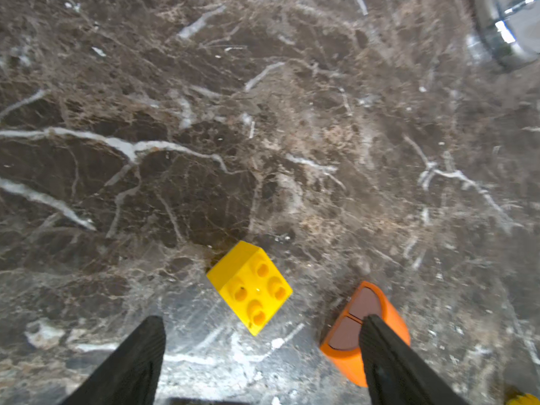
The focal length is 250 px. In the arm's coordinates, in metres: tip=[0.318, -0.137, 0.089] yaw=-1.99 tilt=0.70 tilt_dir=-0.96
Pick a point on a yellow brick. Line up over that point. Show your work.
Yellow brick: pixel (247, 280)
Spot straight below the gripper: (232, 302)
Gap right in the image ~ 0.008 m
Gap up in the image ~ 0.009 m
Image right, in the arm's axes = (cos(yaw), sin(yaw)) = (cos(-1.99), sin(-1.99)) = (-0.407, -0.913)
Image up, in the arm's axes = (-sin(yaw), cos(yaw)) = (0.913, -0.407)
Move = gap right * image right + gap up * image up = 0.008 * (-0.407, -0.913) + 0.009 * (0.913, -0.407) = (0.005, -0.011) m
Target = tip + move = (0.318, -0.137) + (0.005, -0.011) = (0.323, -0.148) m
Distance to move = sqrt(0.005**2 + (-0.011)**2) = 0.012 m
Already lined up (within 0.02 m)? 0.012 < 0.02, so yes
